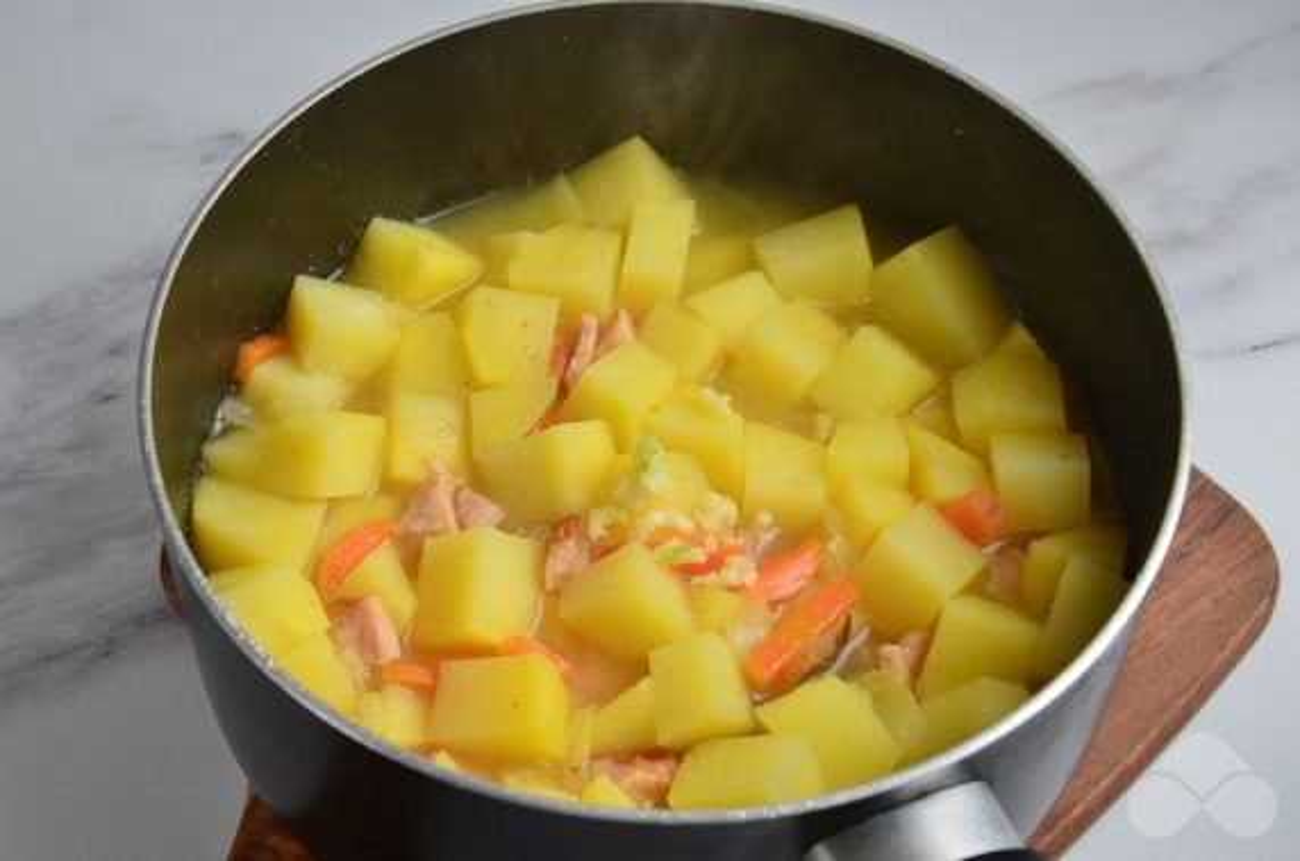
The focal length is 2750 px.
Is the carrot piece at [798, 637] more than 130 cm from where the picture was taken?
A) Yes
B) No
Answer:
B
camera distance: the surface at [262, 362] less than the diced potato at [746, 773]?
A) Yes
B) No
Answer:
B
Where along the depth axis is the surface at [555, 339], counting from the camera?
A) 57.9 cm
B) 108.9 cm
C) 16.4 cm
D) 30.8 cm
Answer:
A
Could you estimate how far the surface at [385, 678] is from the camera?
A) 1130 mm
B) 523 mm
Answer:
B
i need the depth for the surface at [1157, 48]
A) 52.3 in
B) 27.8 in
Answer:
B
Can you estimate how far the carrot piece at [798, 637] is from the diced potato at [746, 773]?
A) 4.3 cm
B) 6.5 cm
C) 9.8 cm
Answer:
A
